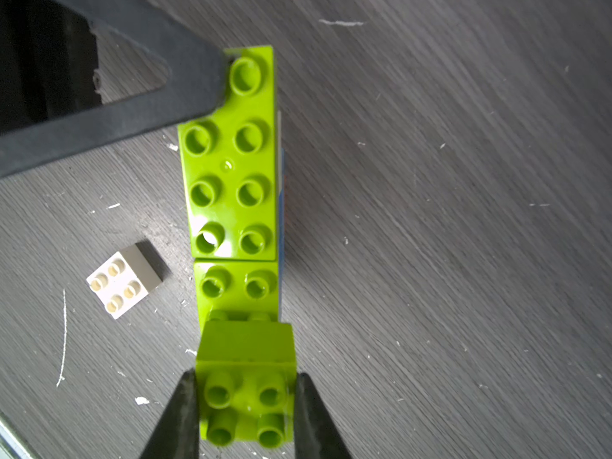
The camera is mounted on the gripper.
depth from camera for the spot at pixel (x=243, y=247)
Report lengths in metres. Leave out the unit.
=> 0.092
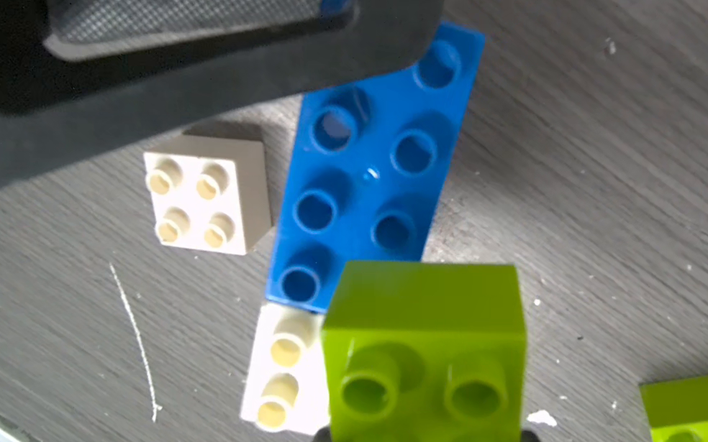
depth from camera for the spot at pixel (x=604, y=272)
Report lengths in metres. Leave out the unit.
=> 0.148
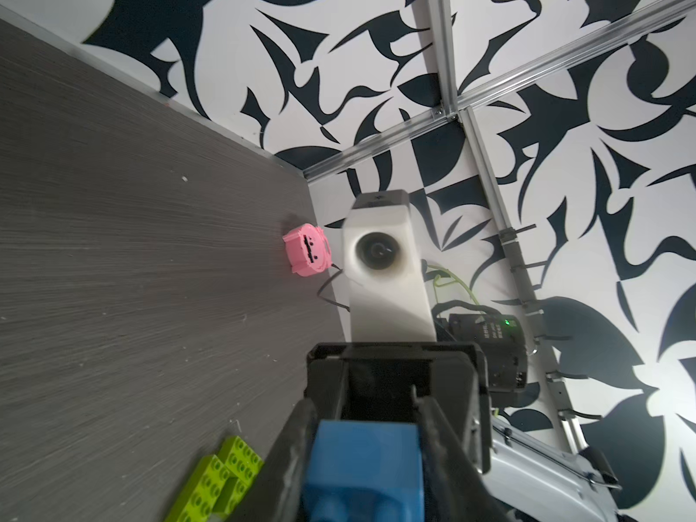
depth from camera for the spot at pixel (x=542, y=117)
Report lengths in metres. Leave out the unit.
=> 0.638
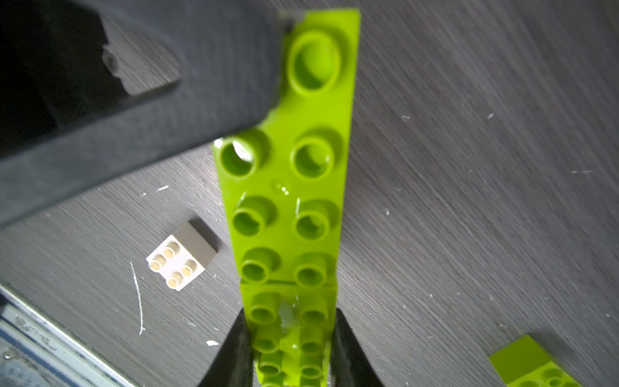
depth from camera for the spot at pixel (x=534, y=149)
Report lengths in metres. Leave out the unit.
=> 0.115
